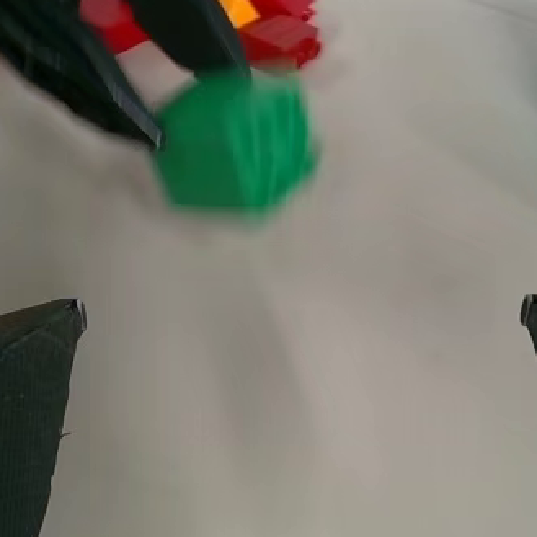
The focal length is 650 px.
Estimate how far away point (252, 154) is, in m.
0.178
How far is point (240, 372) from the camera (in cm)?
19.1
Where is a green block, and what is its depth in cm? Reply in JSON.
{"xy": [237, 152], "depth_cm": 17.5}
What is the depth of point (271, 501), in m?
0.164
